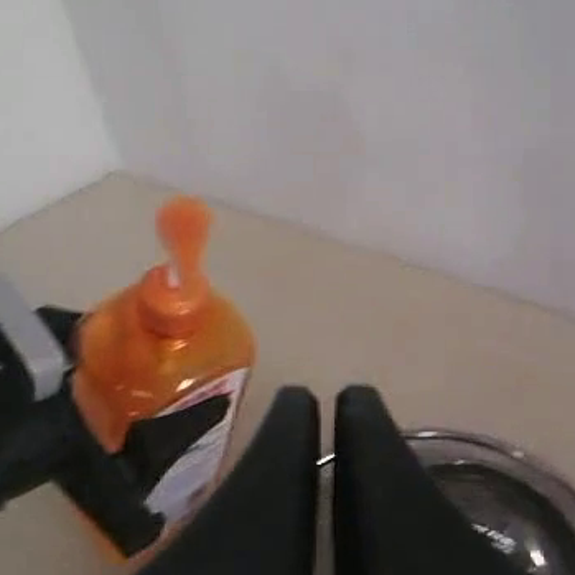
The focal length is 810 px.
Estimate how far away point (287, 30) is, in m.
0.723
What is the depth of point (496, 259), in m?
0.712
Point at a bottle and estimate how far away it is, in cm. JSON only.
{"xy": [165, 350], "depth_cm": 38.9}
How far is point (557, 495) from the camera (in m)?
0.464
